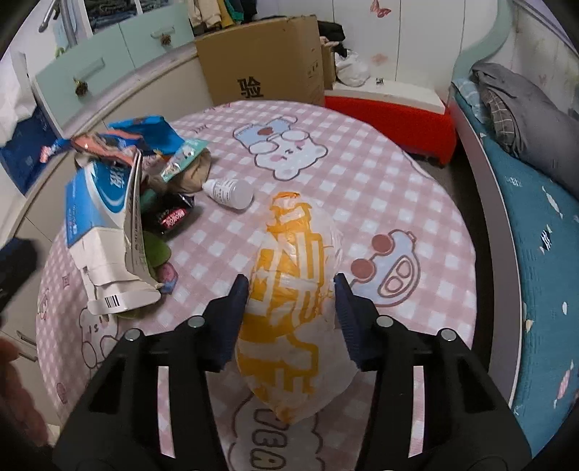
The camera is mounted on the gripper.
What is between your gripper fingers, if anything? An orange-and-white package
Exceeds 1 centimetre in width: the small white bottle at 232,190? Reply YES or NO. YES.
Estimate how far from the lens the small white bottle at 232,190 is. 17.5 centimetres, roughly.
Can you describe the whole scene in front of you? I see a table with a rounded edge, covered by a pale pink cloth printed with cartoon figures. An orange-and-white package is in front of my black gripper fingers, and a pile of mixed items is on the left. Behind the table are a cardboard box and something red, with blue fabric on the right.
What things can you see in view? Orange-and-white package, patterned tablecloth, small white cylinder, pile of mixed items, cardboard box, blue fabric
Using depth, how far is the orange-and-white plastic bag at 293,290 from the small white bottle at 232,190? I'd say 10.5 centimetres.
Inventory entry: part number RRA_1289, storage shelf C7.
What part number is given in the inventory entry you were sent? RRA_1289
